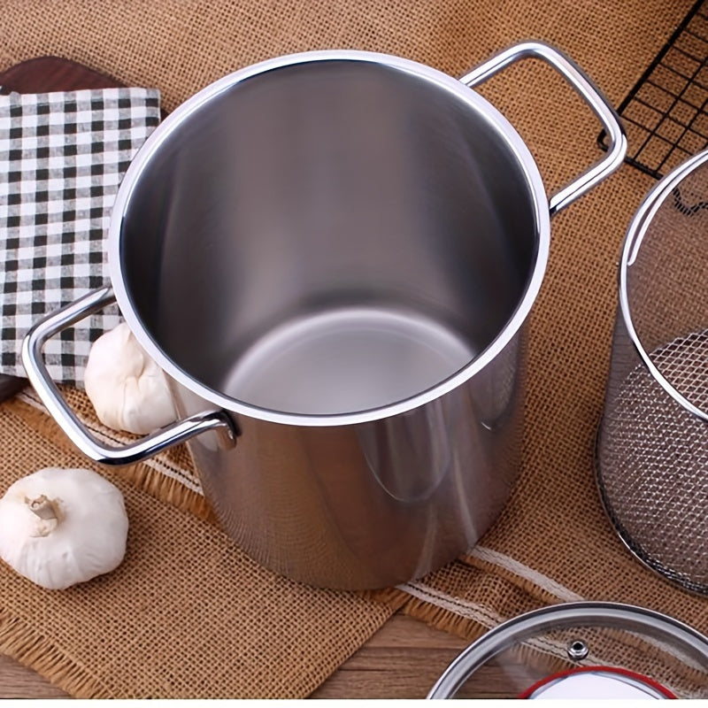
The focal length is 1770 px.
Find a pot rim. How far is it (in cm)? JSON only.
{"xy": [317, 57], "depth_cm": 79.2}
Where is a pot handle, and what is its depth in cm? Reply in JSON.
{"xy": [73, 420], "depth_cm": 72.4}
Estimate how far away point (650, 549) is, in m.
0.84
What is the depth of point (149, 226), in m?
0.79
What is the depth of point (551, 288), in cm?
91.3
